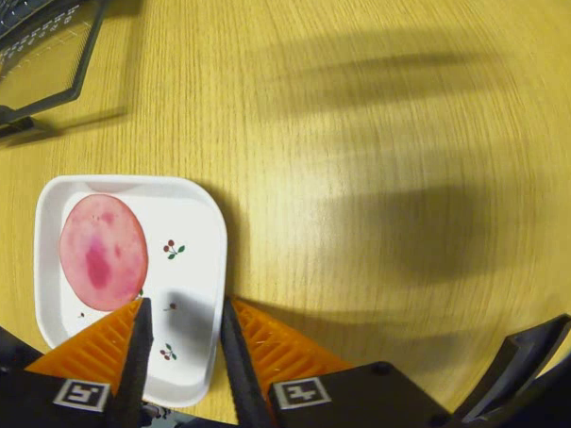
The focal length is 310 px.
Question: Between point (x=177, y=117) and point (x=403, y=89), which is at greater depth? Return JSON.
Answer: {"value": "point (x=177, y=117)"}

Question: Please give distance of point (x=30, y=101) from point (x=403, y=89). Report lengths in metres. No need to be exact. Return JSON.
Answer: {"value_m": 0.23}

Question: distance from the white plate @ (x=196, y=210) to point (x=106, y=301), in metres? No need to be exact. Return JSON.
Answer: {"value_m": 0.09}

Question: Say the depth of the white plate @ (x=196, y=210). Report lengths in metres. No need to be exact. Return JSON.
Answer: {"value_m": 0.16}

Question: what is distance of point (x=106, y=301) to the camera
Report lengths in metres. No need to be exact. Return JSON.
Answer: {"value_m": 0.17}

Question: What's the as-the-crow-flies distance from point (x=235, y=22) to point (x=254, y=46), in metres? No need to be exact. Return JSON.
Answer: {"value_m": 0.03}

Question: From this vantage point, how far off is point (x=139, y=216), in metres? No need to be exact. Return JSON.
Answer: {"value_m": 0.17}

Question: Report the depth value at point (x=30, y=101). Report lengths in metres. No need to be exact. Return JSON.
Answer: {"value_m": 0.14}

